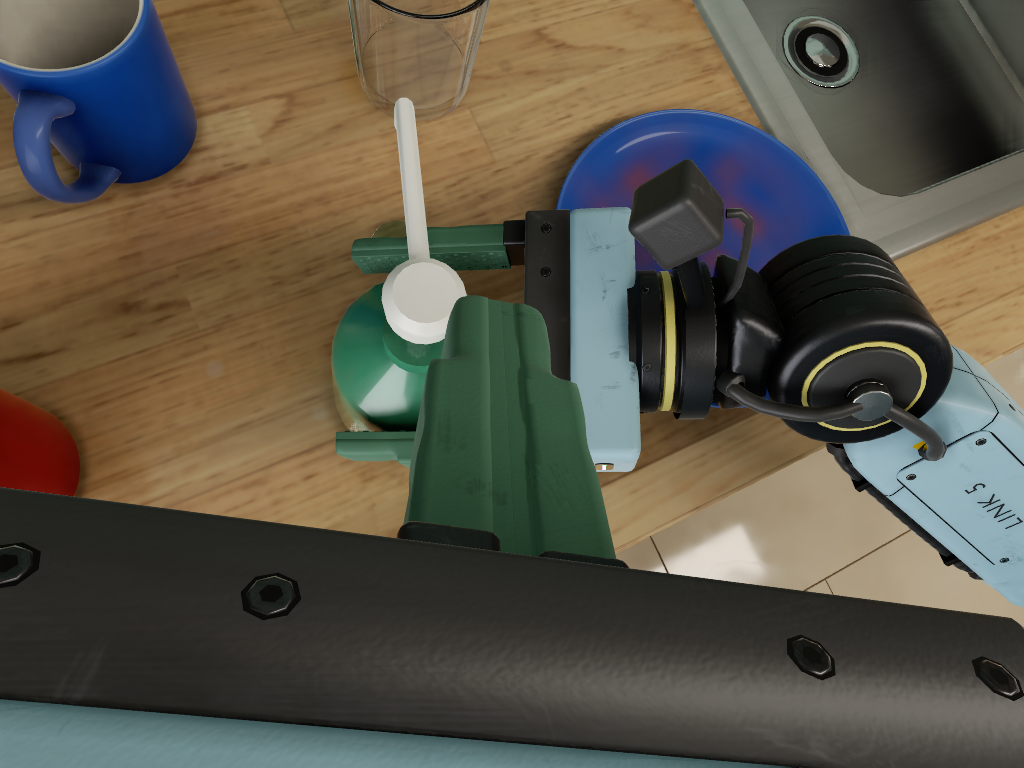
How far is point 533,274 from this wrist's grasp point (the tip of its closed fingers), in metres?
0.146

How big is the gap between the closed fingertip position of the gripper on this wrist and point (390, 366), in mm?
153

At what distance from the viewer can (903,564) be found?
1.403m

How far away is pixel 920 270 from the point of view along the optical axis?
1.525 feet

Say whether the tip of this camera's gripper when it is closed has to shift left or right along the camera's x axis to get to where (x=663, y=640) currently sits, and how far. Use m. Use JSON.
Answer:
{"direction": "right", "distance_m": 0.019}

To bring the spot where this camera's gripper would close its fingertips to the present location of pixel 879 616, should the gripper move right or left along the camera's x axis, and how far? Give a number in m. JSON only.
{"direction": "right", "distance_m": 0.044}

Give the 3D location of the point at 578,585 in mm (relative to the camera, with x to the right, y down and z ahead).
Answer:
(6, 20, 66)

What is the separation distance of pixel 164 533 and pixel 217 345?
33.6 cm

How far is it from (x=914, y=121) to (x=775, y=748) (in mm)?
842

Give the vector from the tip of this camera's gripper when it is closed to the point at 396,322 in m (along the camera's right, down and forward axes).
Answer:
(-0.038, -0.012, 0.094)

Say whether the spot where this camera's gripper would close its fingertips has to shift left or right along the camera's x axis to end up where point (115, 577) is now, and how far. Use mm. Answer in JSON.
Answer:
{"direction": "left", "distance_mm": 28}

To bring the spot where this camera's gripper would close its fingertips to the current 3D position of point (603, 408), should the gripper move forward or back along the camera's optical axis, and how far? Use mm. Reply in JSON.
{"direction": "forward", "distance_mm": 121}

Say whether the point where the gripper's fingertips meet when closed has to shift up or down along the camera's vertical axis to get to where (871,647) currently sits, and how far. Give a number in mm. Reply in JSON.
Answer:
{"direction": "down", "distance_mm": 37}

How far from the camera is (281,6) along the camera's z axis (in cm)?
42.6

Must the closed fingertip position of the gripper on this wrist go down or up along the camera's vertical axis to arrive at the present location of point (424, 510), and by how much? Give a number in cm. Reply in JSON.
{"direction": "down", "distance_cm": 2.7}

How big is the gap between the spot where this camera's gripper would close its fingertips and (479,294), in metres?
0.255

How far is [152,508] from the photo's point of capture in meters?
0.062

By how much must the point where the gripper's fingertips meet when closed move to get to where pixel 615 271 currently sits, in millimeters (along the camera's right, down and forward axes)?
(49, -38, 135)

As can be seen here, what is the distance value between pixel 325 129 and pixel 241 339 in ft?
0.463

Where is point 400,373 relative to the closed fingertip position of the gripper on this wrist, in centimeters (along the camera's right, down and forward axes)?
(-4.5, 0.6, 14.5)
